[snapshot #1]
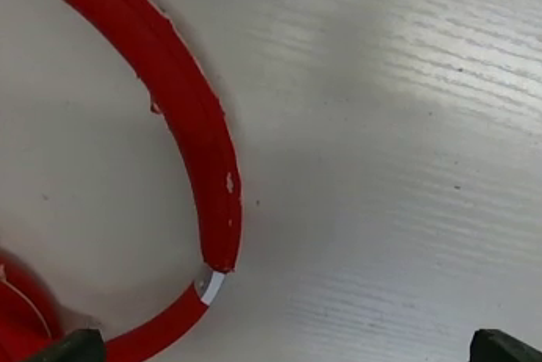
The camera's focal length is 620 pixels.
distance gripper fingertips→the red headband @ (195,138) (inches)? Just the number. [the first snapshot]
3.7
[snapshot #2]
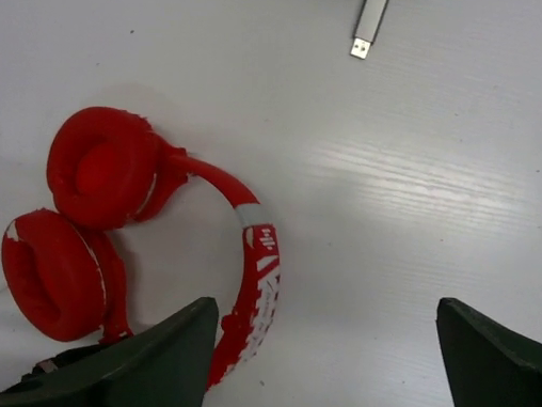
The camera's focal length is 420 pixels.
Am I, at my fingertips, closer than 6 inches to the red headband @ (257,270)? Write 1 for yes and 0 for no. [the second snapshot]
1
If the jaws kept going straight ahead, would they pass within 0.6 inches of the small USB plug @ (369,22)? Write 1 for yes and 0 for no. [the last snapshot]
0
